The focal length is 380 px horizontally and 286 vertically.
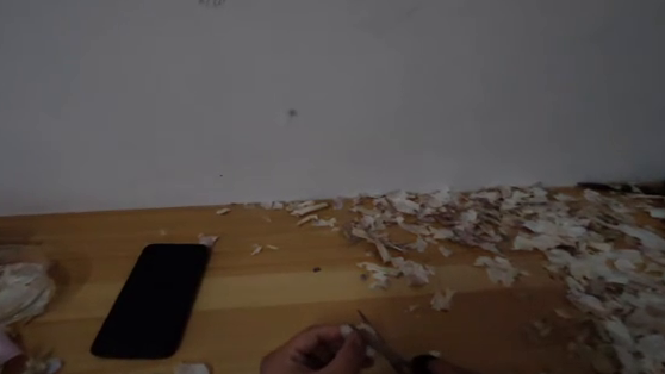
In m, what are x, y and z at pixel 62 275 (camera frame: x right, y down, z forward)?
(-0.317, 0.138, 0.427)

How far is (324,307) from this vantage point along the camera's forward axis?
0.416m

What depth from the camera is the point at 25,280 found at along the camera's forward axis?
15.96 inches

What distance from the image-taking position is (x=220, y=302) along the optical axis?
417mm

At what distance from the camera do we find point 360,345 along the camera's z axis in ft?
0.989

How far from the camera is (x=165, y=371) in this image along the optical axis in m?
0.347

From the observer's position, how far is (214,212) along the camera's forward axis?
52.7cm

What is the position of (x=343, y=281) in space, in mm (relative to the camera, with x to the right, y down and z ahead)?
(11, 144, 444)

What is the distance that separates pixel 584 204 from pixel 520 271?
200 millimetres

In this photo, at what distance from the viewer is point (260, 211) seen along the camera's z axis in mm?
533

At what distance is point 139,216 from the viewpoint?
513 millimetres

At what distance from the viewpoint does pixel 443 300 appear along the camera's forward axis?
0.427 m

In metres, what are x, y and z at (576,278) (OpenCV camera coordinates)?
(0.278, 0.138, 0.459)
